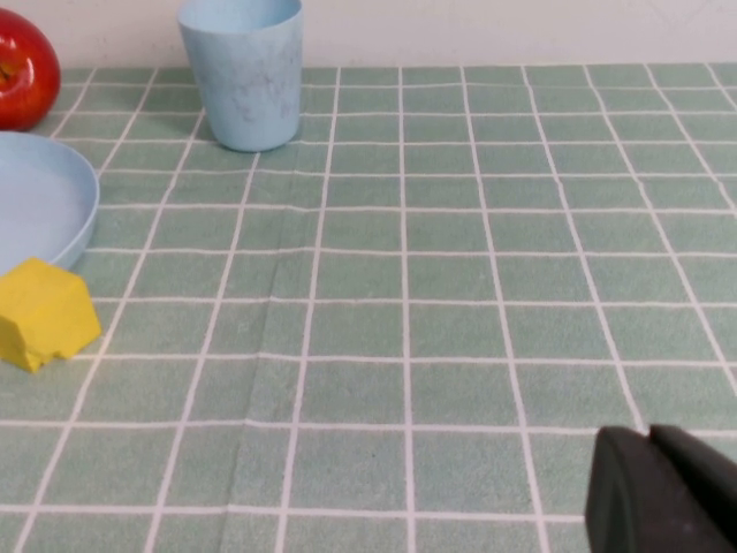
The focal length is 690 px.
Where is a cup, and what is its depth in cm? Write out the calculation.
Location: (243, 69)
Edges: (195, 76), (301, 76)
Apparent span = 301 - 195 = 106 px
True span ~ 6.7 cm
Distance from the camera = focal length * true span / apparent span = 690 * 6.7 / 106 = 43.6 cm
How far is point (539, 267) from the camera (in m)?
0.38
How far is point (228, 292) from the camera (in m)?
0.36
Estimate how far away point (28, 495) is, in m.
0.27
